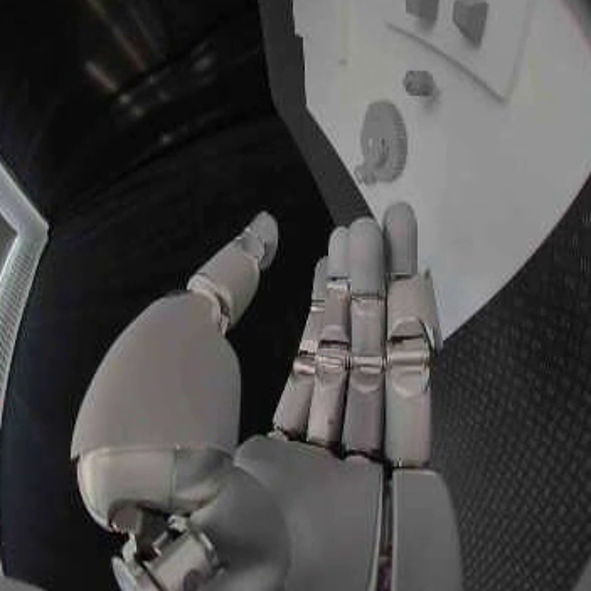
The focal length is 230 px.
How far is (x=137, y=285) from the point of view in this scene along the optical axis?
2.600ft

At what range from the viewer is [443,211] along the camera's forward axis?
158 millimetres

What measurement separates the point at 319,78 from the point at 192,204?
32.01 inches

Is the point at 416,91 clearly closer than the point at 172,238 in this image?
Yes

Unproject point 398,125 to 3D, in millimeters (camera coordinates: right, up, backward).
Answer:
(91, 115, -170)

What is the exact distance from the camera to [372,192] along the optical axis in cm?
25.3

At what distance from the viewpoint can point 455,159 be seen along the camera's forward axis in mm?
131

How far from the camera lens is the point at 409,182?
7.39 inches

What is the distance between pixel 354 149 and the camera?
261 mm

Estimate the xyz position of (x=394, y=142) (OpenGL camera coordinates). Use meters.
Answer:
(0.088, 0.104, -0.175)

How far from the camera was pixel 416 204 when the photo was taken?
0.19 metres

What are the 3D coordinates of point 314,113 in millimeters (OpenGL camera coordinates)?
(38, 244, -345)

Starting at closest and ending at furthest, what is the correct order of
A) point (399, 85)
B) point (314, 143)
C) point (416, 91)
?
point (416, 91)
point (399, 85)
point (314, 143)

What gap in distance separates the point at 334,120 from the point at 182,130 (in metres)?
1.12

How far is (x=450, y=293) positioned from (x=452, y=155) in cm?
8.7

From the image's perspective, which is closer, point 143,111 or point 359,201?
point 359,201

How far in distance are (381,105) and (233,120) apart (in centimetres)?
118.1

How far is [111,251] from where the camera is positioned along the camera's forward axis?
0.87m

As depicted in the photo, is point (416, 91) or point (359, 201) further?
point (359, 201)

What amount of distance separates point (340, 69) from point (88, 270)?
123.8 cm

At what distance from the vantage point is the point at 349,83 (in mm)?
221

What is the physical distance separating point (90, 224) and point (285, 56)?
128.0 cm

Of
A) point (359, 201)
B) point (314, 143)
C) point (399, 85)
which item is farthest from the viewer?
point (314, 143)
